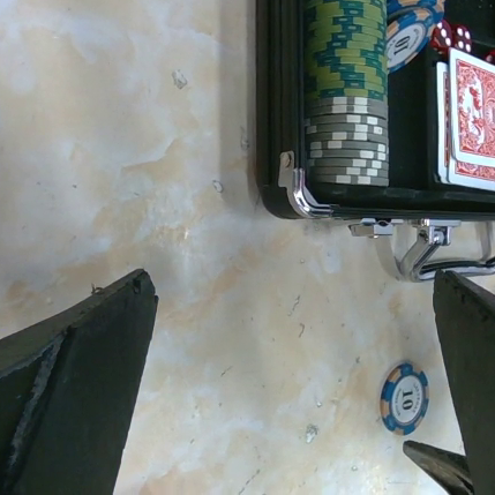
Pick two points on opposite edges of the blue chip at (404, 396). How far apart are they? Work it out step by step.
True size ~ 3.9 cm
Opposite edges: (393, 432), (415, 367)
Size in the image = sqrt((415 - 393)**2 + (432 - 367)**2) = 69 px
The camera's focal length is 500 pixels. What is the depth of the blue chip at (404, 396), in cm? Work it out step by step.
Distance = focal length * true size / size in the image = 500 * 3.9 / 69 = 28.3 cm
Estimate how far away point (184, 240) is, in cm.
20.6
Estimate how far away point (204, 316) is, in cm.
21.1
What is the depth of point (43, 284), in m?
0.173
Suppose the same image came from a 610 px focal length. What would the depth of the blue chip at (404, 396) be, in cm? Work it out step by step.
Distance = focal length * true size / size in the image = 610 * 3.9 / 69 = 34.5 cm
